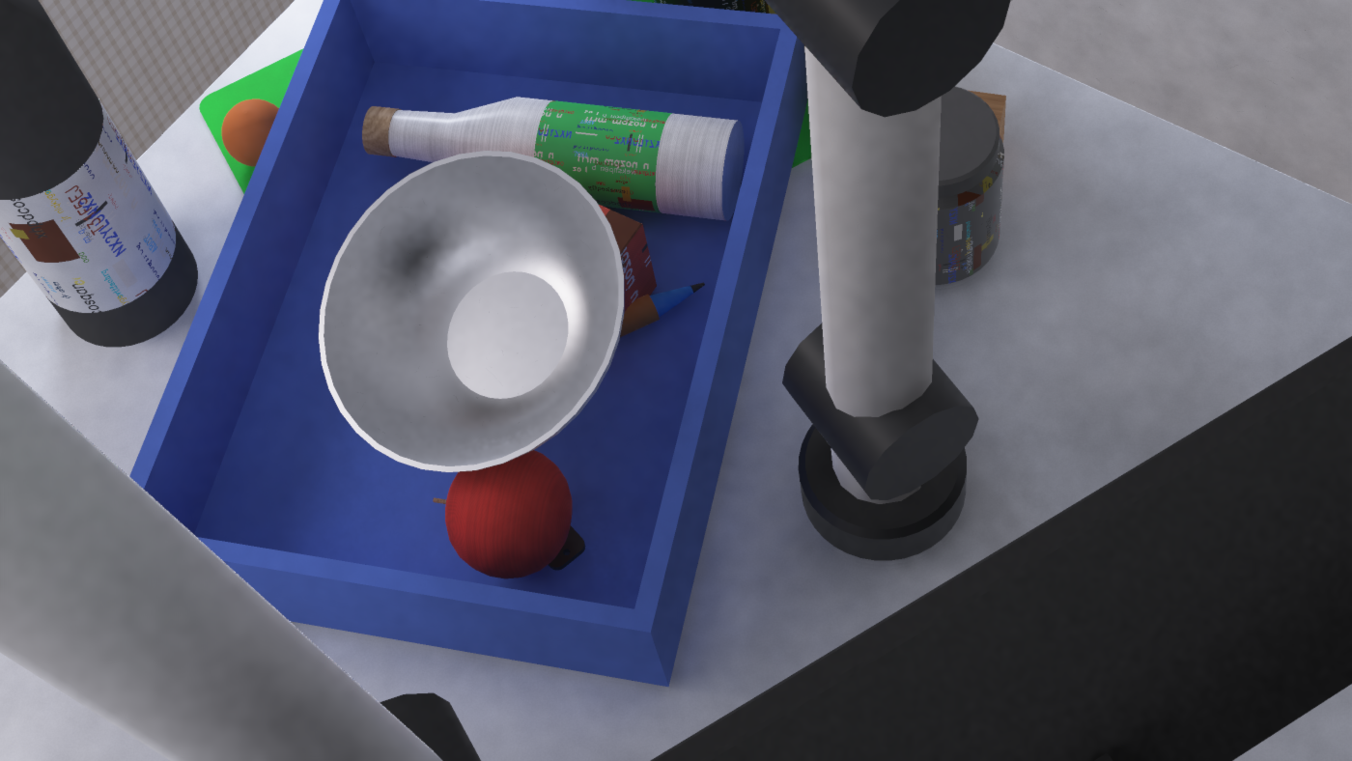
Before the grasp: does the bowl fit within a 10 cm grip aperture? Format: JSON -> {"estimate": false}
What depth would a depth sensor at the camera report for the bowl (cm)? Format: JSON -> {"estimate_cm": 103.4}
